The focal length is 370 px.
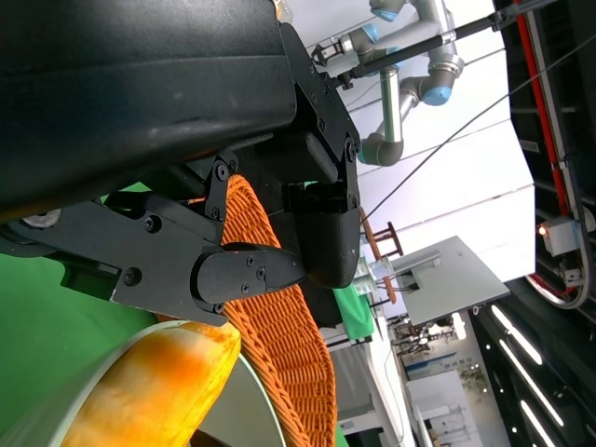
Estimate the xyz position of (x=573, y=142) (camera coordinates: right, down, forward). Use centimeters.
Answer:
(234.9, -72.1, 315.1)

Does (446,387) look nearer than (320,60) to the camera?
No

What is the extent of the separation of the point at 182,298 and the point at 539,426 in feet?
19.22

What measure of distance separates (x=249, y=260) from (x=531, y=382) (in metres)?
5.51

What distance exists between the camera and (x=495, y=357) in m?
4.62

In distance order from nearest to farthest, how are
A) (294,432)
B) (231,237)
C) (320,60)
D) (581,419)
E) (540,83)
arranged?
(294,432) → (231,237) → (320,60) → (540,83) → (581,419)

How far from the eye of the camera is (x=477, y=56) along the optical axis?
65.89 inches

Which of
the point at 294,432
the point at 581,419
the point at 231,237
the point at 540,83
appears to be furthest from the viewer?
the point at 581,419

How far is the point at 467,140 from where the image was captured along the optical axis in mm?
1810

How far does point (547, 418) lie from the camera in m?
4.47

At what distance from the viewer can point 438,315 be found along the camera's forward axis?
127.3 cm

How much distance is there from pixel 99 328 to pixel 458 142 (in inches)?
73.75

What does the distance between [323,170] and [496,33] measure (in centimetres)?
192.2

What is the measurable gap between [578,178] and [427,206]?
7.474 feet

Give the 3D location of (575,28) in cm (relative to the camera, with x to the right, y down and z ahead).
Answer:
(211.0, -152.1, 280.4)

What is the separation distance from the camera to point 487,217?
1957 millimetres

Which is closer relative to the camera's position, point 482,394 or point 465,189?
point 465,189

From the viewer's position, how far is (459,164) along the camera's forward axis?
185.5 centimetres

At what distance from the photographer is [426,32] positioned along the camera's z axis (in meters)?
1.45

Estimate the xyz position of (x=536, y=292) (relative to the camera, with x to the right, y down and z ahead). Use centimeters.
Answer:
(277.7, 81.3, 431.6)

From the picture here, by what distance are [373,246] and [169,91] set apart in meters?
1.07

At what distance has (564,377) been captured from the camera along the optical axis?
13.983 feet

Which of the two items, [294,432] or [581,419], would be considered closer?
[294,432]
